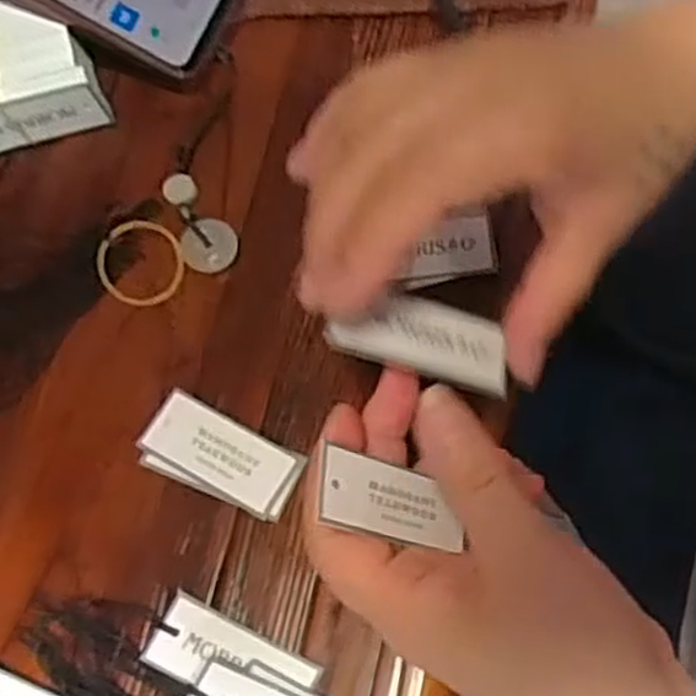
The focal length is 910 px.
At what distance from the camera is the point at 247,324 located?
367mm

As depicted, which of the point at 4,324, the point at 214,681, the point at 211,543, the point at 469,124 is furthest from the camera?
the point at 4,324

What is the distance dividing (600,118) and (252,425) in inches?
6.61

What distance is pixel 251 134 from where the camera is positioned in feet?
1.314

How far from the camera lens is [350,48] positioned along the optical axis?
1.351 feet

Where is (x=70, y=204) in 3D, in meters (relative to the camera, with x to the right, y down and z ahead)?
(-0.108, -0.056, 0.400)

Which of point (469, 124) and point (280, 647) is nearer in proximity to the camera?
point (469, 124)

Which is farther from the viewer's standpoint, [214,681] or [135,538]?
[135,538]

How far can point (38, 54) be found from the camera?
40.3 cm

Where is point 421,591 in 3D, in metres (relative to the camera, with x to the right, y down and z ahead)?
(0.021, 0.069, 0.252)

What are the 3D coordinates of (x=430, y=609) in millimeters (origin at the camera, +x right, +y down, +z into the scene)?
(23, 73, 248)

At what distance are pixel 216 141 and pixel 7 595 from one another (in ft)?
0.636

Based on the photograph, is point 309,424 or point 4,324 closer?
point 309,424

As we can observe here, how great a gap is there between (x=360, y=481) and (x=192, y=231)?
14.9 cm

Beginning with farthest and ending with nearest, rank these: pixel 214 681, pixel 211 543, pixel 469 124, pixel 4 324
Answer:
pixel 4 324
pixel 211 543
pixel 214 681
pixel 469 124

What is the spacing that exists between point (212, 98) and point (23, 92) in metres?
0.071

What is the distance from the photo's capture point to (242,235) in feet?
1.251

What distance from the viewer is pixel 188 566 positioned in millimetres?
337

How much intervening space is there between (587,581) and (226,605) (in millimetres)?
141

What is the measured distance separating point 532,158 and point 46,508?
222mm

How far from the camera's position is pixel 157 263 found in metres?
0.382

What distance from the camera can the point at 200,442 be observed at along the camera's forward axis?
13.74 inches

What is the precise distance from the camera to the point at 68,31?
40.5 centimetres
